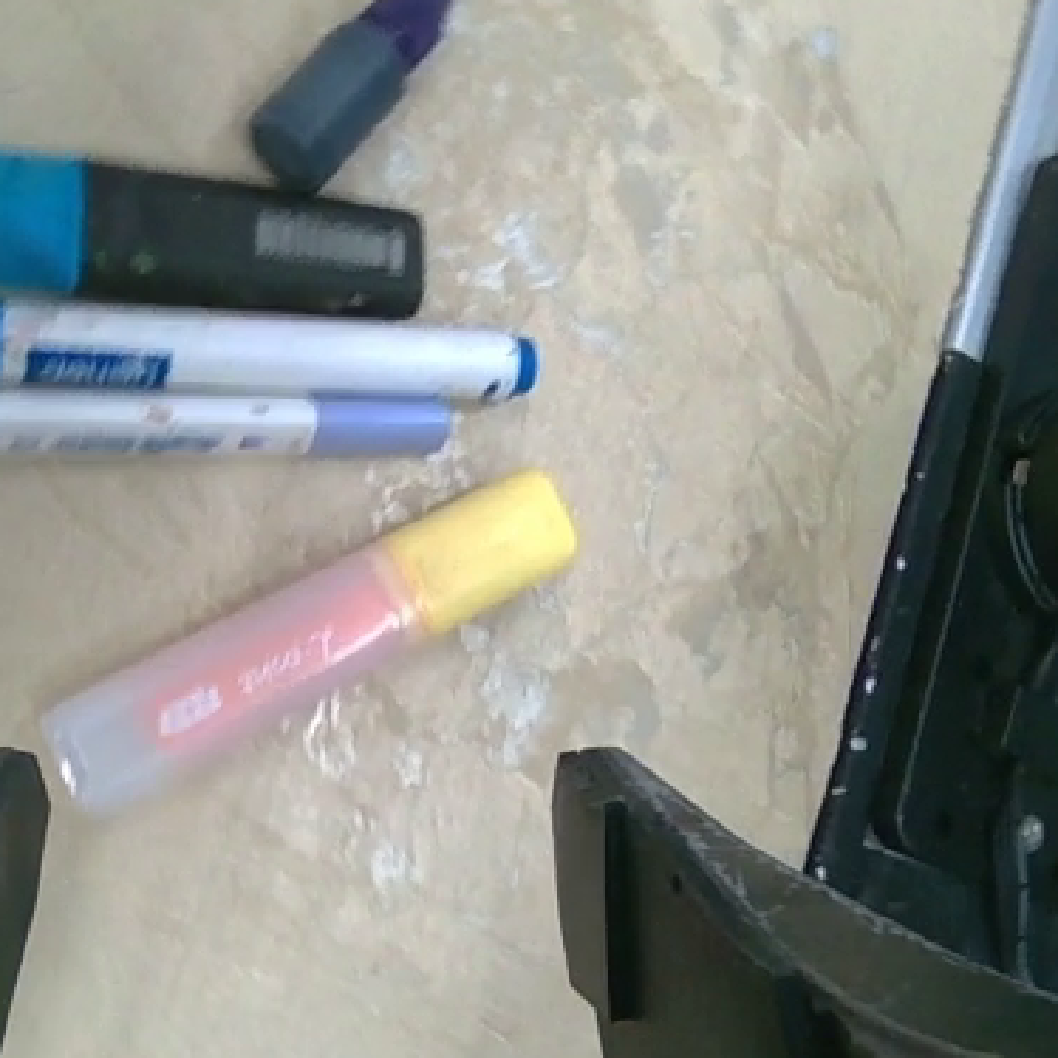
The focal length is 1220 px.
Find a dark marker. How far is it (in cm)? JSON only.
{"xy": [338, 94], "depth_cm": 25.1}
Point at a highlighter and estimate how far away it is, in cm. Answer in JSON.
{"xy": [312, 635], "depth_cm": 24.5}
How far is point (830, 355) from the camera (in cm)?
31.1
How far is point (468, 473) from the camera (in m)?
0.27
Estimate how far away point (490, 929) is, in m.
0.27
